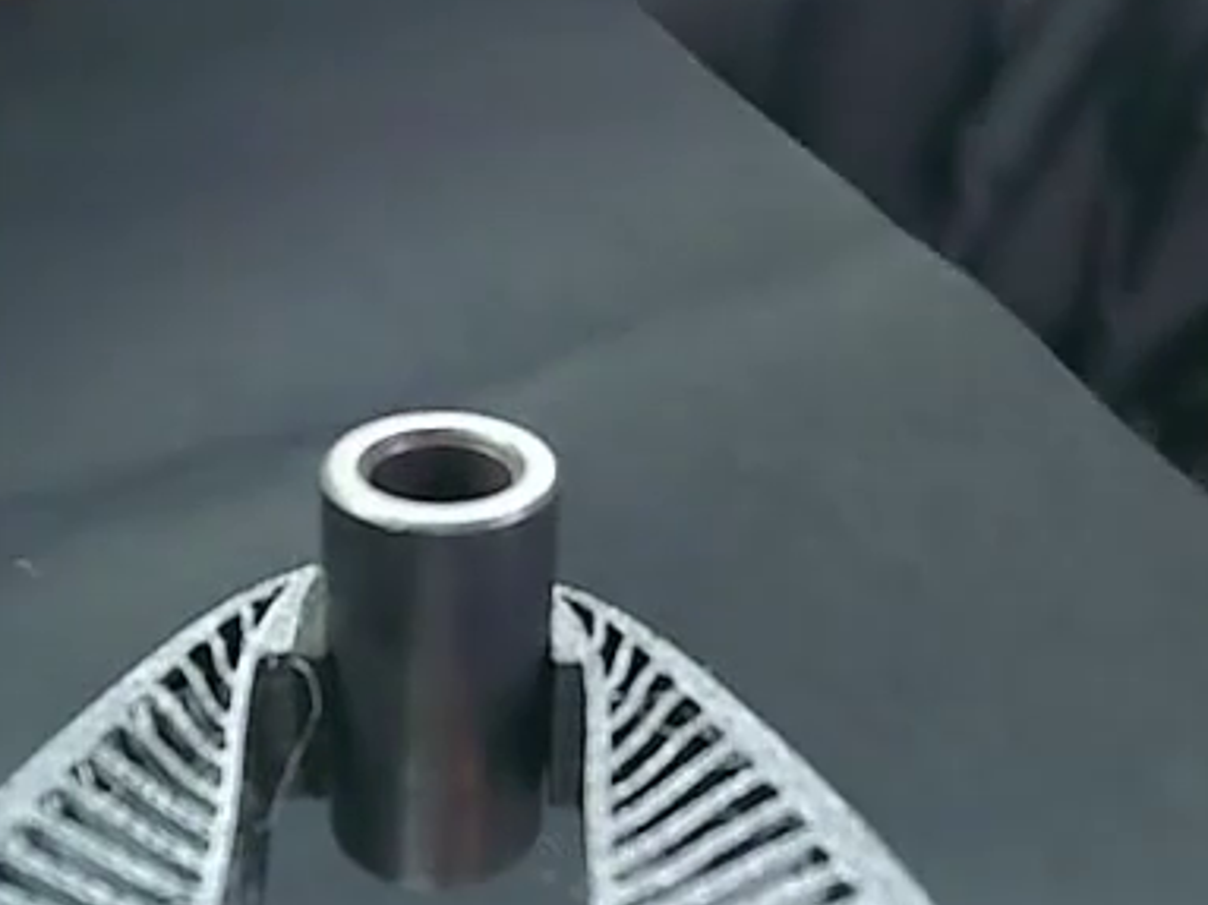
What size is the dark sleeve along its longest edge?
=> 4.1 centimetres.
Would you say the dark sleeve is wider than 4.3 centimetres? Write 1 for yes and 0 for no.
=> 0
